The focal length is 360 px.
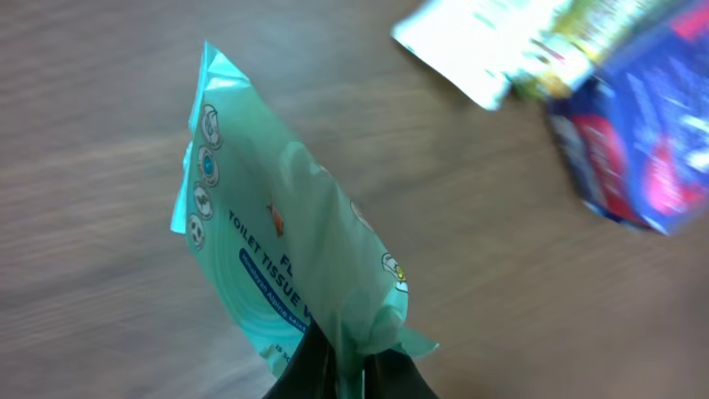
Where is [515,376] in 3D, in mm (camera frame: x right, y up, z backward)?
(146, -158, -316)

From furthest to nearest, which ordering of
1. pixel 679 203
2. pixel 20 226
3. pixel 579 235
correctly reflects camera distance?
pixel 579 235
pixel 679 203
pixel 20 226

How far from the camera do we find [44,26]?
20.0 centimetres

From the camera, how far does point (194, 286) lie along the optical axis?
0.242m

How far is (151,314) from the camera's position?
0.239 meters

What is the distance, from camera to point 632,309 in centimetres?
33.4

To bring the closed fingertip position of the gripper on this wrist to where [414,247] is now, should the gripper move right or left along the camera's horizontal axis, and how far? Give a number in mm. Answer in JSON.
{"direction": "right", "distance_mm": 49}

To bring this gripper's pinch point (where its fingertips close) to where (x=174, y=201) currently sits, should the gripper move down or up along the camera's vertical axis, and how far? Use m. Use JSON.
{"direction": "up", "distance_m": 0.033}

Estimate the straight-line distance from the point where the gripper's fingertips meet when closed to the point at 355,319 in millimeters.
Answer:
27

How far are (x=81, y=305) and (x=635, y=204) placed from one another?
377mm

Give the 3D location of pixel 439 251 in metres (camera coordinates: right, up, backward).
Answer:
(0.068, -0.041, -0.279)

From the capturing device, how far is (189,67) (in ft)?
0.720

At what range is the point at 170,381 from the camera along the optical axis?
249mm

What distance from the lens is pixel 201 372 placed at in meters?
0.253

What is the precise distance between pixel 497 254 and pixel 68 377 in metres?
0.319

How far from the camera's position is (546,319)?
0.314m

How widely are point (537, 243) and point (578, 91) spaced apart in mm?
125

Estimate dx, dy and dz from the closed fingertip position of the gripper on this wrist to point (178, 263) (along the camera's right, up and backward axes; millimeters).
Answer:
(-114, -9, -143)

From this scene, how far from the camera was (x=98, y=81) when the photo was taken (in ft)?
0.689

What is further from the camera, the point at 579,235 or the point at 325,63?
the point at 579,235

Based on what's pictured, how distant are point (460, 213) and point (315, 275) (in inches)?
8.68

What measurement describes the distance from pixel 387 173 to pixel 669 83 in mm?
188

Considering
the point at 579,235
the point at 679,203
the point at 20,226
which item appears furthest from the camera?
the point at 579,235

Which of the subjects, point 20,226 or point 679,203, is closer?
point 20,226

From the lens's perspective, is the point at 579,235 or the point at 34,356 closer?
the point at 34,356

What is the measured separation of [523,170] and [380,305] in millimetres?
252

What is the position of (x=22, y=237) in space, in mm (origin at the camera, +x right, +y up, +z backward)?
(-198, -24, -215)
